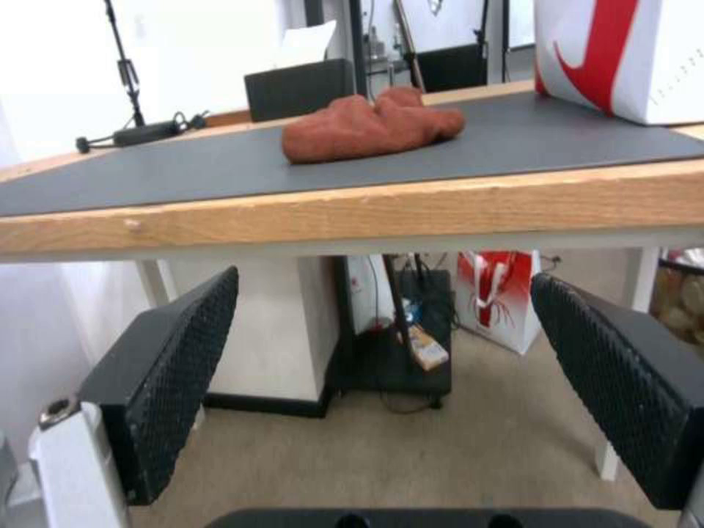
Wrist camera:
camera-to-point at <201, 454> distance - 116.0 cm
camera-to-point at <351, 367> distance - 124.1 cm
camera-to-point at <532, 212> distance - 19.7 cm
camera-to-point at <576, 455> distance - 94.4 cm
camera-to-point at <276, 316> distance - 112.1 cm
